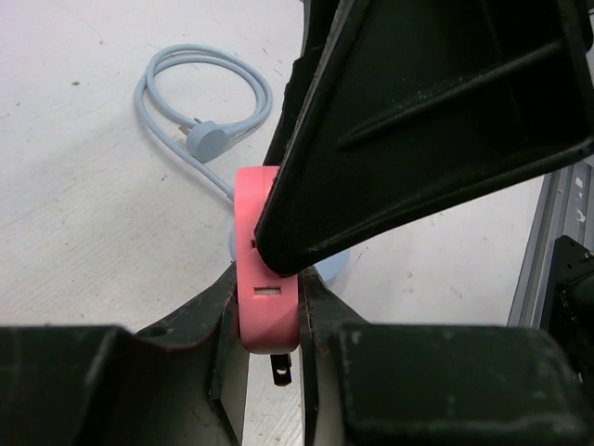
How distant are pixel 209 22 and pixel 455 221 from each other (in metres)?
0.400

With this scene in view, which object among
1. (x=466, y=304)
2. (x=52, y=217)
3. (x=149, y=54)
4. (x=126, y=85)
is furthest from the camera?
(x=149, y=54)

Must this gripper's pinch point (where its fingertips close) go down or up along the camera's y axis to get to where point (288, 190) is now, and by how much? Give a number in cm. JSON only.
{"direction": "up", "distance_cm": 2.6}

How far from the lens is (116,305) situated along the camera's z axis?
10.28 inches

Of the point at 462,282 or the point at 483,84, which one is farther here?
the point at 462,282

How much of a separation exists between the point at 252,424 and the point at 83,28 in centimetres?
46.9

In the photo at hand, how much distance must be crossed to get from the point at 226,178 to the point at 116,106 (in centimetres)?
13.3

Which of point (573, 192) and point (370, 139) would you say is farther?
point (573, 192)

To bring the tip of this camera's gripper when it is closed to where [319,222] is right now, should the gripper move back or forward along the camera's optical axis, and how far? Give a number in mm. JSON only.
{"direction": "back", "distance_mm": 58}

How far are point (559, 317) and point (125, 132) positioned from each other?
18.54 inches

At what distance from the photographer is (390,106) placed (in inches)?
3.30

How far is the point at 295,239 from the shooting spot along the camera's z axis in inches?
3.67

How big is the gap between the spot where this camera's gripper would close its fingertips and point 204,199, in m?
0.199

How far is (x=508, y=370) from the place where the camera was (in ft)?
0.106

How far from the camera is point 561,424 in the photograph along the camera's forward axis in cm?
2.9

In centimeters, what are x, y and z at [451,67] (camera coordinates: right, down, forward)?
(3.7, -3.6, 8.2)

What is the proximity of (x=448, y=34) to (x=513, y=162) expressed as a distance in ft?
0.107

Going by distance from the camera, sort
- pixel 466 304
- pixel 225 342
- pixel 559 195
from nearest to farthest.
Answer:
pixel 225 342, pixel 466 304, pixel 559 195

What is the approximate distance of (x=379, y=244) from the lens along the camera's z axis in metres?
0.361

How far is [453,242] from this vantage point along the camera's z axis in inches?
15.44

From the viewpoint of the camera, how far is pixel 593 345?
14.33 inches

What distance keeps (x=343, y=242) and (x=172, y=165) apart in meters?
0.283

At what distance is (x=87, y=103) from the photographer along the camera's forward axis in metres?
0.348

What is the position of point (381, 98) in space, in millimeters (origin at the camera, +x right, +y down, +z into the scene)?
(21, -29, 83)

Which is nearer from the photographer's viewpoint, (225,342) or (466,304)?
(225,342)

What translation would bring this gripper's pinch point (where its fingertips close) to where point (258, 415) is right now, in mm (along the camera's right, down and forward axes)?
(-16, 112, 97)

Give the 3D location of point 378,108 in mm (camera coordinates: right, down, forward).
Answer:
(20, -27, 84)
